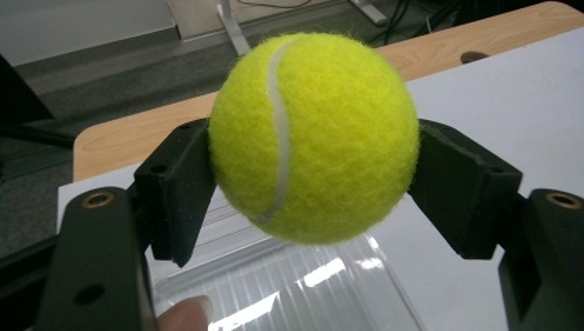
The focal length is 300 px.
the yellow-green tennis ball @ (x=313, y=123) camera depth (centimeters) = 7.9
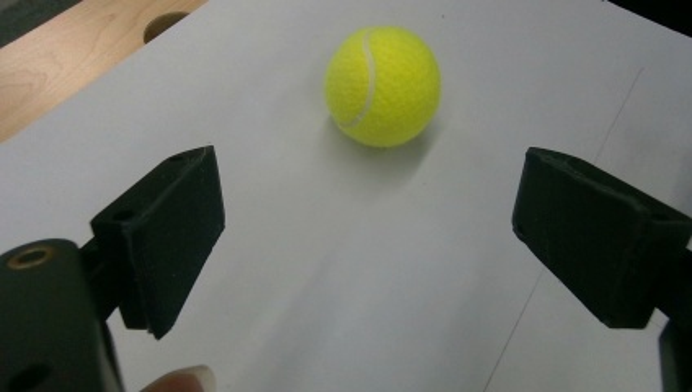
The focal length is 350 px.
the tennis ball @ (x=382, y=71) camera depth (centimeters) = 17.5
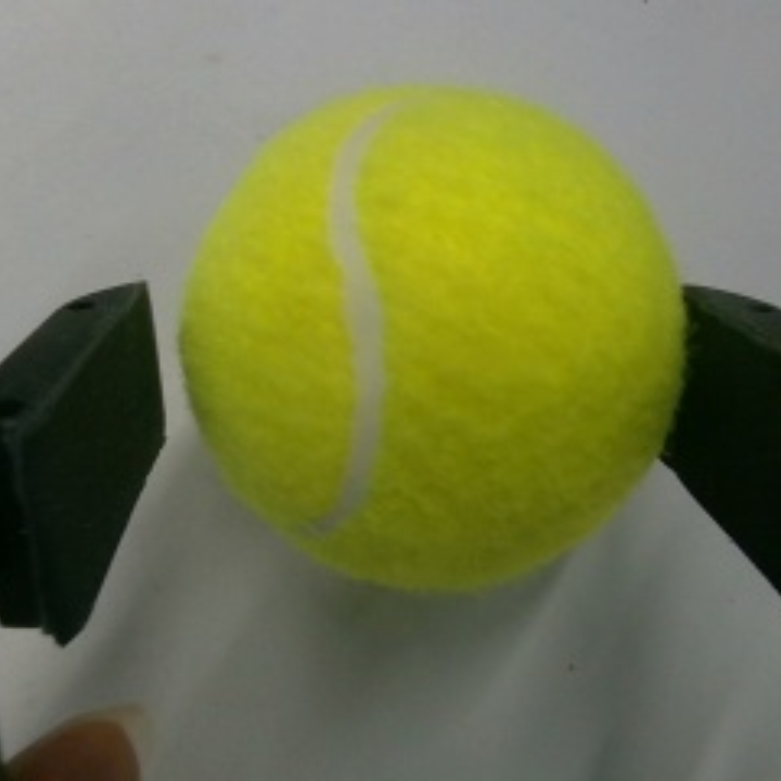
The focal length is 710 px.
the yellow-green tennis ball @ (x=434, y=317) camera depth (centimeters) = 6.9
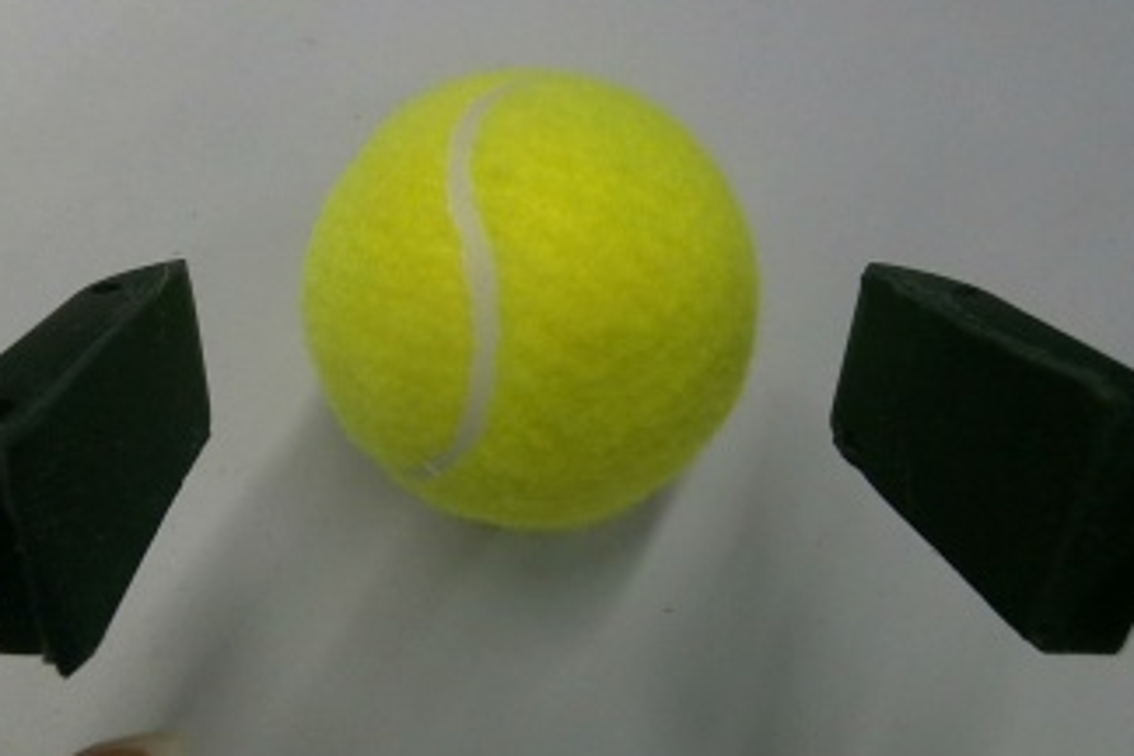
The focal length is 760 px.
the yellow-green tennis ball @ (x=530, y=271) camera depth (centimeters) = 8.5
